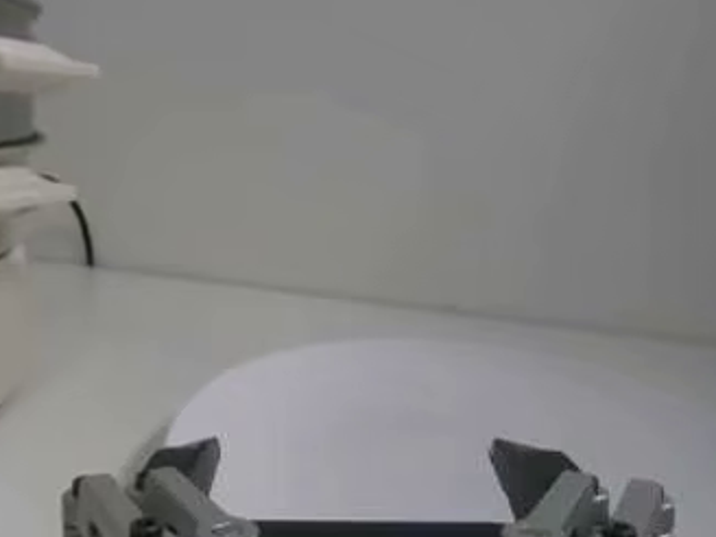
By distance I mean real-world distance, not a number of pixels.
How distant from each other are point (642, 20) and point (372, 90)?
0.233 m

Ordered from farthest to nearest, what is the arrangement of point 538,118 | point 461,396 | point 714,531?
1. point 538,118
2. point 461,396
3. point 714,531

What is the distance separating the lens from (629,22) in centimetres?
61.3

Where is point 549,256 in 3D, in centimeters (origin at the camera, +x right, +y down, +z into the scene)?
(17.3, -1.1, 66.2)

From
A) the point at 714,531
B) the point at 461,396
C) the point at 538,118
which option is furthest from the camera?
the point at 538,118

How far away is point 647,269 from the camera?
25.90 inches

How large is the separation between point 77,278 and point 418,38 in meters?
0.380

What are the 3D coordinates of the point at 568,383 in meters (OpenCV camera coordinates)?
(0.136, 0.075, 0.469)

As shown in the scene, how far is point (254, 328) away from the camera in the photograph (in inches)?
22.59

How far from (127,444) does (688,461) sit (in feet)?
1.000

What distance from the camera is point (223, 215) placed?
0.681 metres

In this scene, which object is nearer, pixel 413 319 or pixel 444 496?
pixel 444 496

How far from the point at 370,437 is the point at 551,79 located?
0.380m

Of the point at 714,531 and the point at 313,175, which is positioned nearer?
the point at 714,531

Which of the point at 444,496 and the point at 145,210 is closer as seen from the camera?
the point at 444,496

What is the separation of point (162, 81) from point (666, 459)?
20.47 inches

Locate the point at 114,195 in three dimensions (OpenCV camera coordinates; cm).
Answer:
(-23.8, -7.1, 68.7)

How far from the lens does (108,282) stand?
0.654 meters

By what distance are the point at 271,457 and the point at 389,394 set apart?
10.8cm

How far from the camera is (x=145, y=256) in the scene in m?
0.698

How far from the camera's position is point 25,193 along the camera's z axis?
12.95 inches

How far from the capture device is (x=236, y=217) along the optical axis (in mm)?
681

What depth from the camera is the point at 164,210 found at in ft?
2.251
